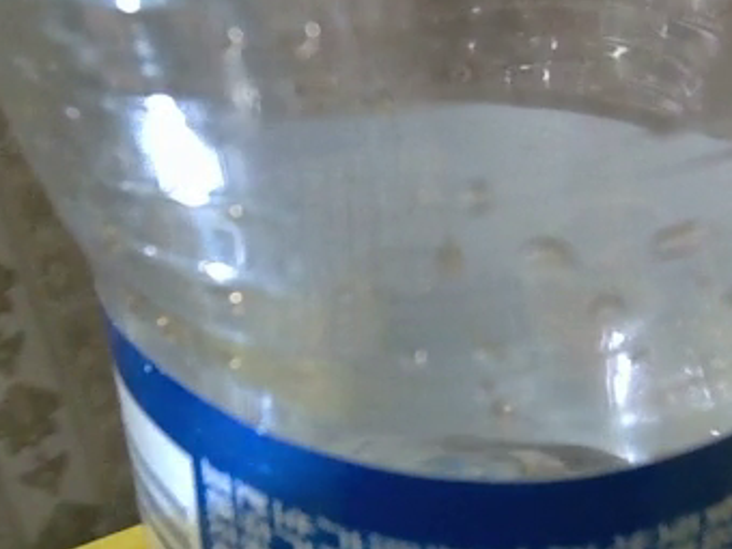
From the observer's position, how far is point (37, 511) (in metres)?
0.89

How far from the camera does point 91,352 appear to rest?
35.34 inches

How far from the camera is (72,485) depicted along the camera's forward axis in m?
0.91

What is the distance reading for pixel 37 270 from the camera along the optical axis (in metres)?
0.85

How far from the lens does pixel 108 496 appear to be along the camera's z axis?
0.94 metres

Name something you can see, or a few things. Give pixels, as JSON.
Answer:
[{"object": "bottle", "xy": [485, 134]}]

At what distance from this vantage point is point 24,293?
843 millimetres
